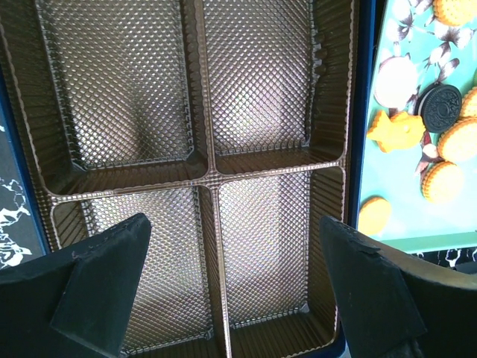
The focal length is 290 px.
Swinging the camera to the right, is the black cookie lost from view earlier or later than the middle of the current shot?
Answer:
later
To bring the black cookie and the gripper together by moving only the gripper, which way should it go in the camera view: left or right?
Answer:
right
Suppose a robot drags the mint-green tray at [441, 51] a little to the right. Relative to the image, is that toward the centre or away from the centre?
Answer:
away from the centre
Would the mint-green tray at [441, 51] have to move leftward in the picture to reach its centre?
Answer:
yes
